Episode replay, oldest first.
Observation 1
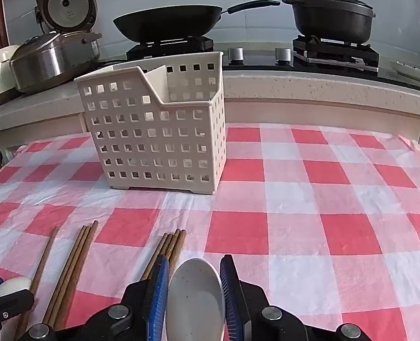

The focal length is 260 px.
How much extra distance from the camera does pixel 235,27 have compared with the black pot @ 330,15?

around 37.7 cm

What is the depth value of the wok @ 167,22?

around 56.4 cm

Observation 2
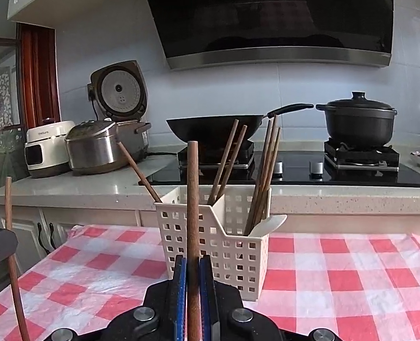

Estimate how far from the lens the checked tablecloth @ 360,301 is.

around 29.6 cm

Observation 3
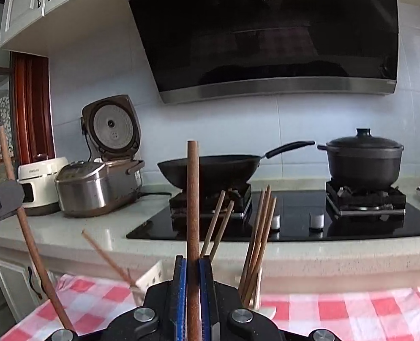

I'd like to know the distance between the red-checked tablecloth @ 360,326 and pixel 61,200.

around 93.1 cm

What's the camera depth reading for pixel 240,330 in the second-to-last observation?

around 6.8 cm

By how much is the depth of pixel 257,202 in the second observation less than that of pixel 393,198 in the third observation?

19.9 cm

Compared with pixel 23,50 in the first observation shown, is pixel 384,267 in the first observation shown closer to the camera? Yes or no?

yes

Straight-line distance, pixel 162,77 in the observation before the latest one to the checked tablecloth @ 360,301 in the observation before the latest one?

around 110.2 cm

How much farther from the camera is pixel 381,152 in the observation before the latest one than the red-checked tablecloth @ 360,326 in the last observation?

30.2 cm

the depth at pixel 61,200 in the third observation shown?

around 80.8 cm

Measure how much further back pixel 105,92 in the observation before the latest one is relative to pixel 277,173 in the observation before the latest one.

around 46.7 cm

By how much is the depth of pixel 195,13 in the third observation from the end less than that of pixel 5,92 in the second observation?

49.0 cm

